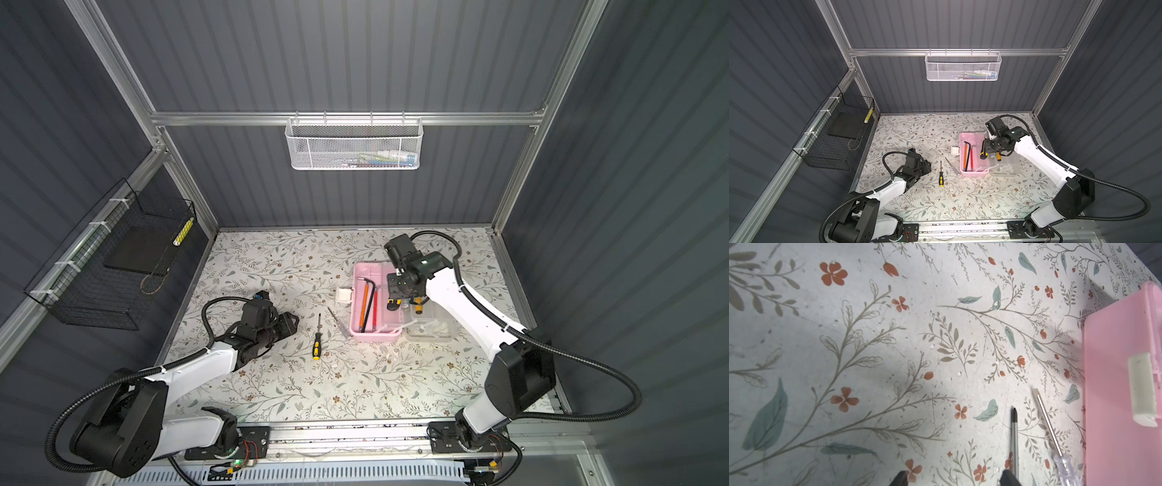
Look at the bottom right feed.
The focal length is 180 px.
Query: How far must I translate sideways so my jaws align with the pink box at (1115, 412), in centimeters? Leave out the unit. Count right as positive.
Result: 17.6
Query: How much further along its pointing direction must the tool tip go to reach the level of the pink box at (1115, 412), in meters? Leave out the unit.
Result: 0.096
